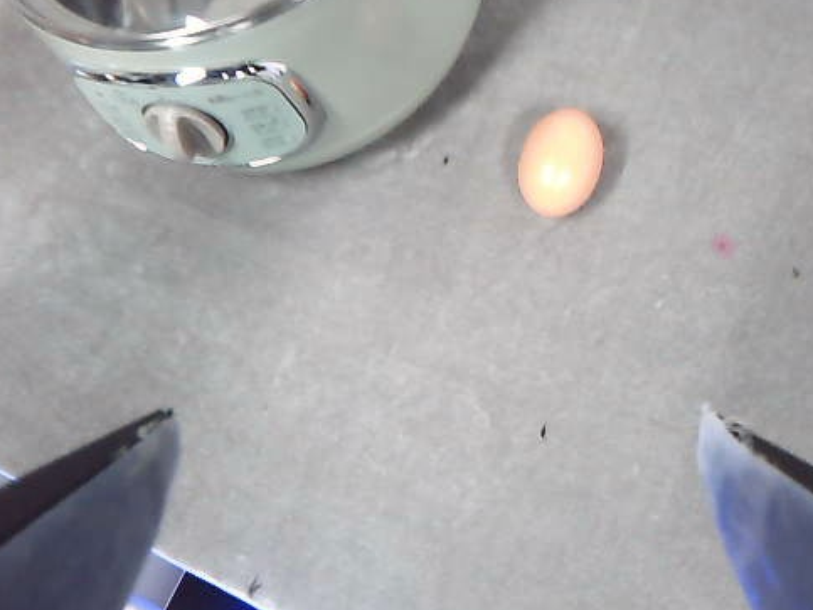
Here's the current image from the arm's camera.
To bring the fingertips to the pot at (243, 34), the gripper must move 0.091 meters to the left, 0.054 meters up and 0.229 meters forward.
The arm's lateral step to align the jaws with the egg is 0.054 meters to the right.
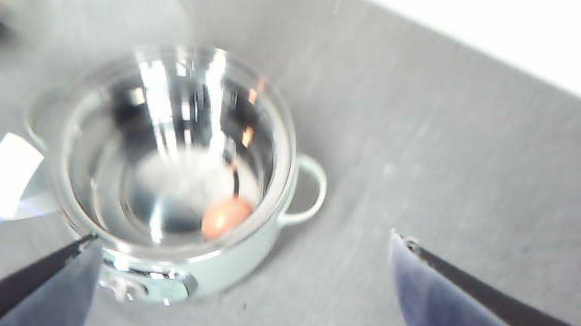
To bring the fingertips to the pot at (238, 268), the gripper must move 0.016 meters to the left, 0.200 meters down and 0.278 meters forward.
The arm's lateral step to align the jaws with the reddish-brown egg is 0.028 meters to the left.
